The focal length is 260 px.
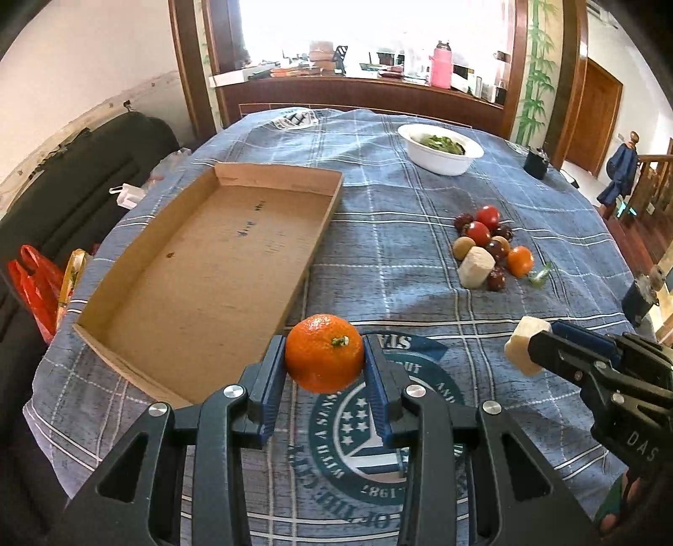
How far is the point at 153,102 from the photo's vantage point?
0.972 meters

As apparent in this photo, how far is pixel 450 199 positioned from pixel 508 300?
17.4cm

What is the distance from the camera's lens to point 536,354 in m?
0.101

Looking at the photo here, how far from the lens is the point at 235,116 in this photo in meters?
1.018

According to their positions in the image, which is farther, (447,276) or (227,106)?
(227,106)

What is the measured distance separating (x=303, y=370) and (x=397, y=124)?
613 millimetres

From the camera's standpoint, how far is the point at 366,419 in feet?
0.531

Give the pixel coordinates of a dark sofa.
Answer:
[84, 177]

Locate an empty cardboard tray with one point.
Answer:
[202, 269]

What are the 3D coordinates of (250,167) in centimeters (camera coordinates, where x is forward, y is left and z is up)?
(33.8, 10.4, 15.4)

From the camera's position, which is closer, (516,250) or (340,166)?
(516,250)

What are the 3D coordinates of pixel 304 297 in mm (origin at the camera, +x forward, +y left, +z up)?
(231, 17, -20)

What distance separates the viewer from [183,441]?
0.062 metres

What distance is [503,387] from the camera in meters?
0.161

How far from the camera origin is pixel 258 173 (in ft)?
1.116

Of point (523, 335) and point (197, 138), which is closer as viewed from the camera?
point (523, 335)

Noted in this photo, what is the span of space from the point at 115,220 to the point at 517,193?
1.196 m

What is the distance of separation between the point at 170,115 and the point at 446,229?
1566 millimetres

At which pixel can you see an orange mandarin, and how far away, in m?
[324, 353], 0.100 m

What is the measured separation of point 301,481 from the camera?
13.3 centimetres
